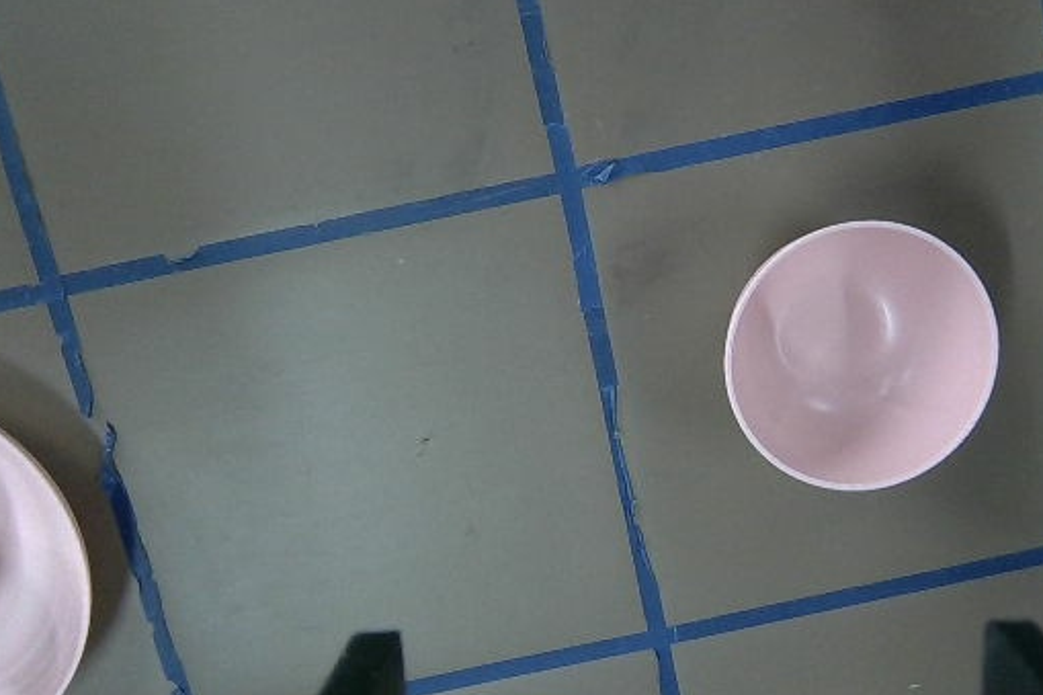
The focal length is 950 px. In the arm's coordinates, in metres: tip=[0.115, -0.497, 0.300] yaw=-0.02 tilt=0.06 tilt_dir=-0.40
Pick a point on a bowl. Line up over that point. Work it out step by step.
Bowl: pixel (861, 363)
Spot straight below the gripper: (614, 349)
Offset right in the image ≈ 0.120 m
Offset up in the image ≈ -0.011 m
Image right, in the arm's axes = (cos(yaw), sin(yaw)) = (cos(-0.02), sin(-0.02)) = (1.000, -0.020)
Image up, in the arm's axes = (-sin(yaw), cos(yaw)) = (0.020, 1.000)
Move = offset right × image right + offset up × image up = 0.120 × (1.000, -0.020) + (-0.011) × (0.020, 1.000) = (0.120, -0.013) m
Goal = tip + move = (0.115, -0.497) + (0.120, -0.013) = (0.235, -0.510) m
Distance to move = √(0.120² + (-0.013)²) = 0.121 m
Lined up before the move (within 0.02 m)? 0.121 ≥ 0.02, so no
